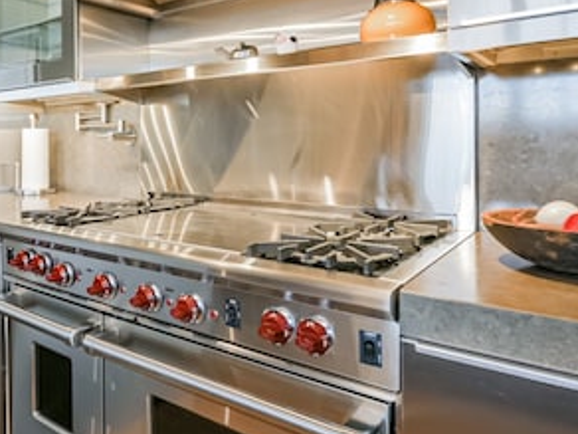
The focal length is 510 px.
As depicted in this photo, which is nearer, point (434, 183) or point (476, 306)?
point (476, 306)

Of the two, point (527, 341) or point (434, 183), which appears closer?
point (527, 341)

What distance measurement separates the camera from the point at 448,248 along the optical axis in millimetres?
1267

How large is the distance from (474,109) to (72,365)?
1.31m

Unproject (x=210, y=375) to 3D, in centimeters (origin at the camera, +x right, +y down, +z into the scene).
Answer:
(-18, 34, 114)

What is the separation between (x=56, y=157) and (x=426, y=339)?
2096mm

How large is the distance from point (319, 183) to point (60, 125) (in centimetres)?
145

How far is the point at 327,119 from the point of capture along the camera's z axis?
1664 millimetres

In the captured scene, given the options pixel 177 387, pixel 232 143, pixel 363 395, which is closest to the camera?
pixel 363 395

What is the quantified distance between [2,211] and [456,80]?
61.8 inches

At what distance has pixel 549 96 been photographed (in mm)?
1386

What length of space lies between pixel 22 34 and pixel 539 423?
224cm

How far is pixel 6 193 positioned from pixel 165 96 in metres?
1.04

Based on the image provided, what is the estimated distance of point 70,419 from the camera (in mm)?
1460

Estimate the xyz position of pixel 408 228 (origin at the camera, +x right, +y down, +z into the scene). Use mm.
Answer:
(284, 19, 1371)

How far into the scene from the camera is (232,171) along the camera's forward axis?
1.87 meters

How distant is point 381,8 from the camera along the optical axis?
4.34 feet

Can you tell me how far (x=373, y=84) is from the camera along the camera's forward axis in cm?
158

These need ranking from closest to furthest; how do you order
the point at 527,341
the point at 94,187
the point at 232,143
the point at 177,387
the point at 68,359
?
the point at 527,341 < the point at 177,387 < the point at 68,359 < the point at 232,143 < the point at 94,187

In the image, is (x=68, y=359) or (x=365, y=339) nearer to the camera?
(x=365, y=339)

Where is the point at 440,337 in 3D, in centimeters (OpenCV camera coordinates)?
(23, 18, 90)

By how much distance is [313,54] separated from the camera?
4.36 ft

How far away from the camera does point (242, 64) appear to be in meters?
1.44
